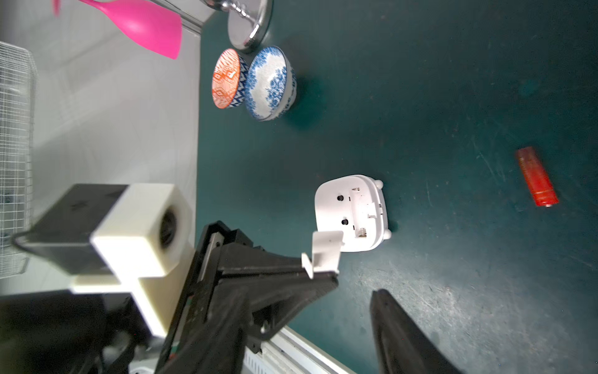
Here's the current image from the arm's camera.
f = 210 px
Question: Looking at the image, how far left or right of the fingertips is the alarm seen at 349,210?
(A) right by 0.05 metres
(B) left by 0.05 metres
Answer: (A)

Question: Depth estimate for the alarm seen at 349,210, please.
(A) 0.27 metres
(B) 0.59 metres
(C) 1.29 metres
Answer: (A)

